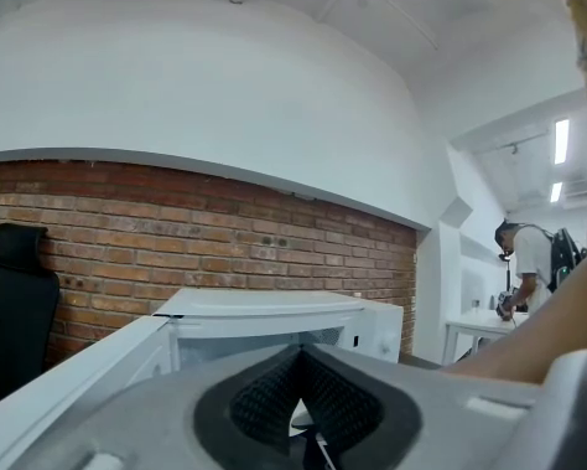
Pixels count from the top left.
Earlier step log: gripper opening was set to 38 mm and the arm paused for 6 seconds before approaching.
[request] i need the depth for pixel 192,207
[reply] ~695 millimeters
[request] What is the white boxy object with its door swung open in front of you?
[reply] It looks like a microwave oven.
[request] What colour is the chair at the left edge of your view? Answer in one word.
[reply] Black
[request] what is the distance from camera to pixel 368,238 minus the distance to pixel 154,128
[reply] ~501 millimeters
[request] What's the depth of pixel 160,225 in this frame?
[reply] ~635 millimeters
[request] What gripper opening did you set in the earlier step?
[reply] It was set to 38 mm.
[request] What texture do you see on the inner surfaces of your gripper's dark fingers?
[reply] They have a fine, grid-like textured pattern.
[request] How far off is the appliance at pixel 265,311 from whoever took this picture?
[reply] ~268 millimeters
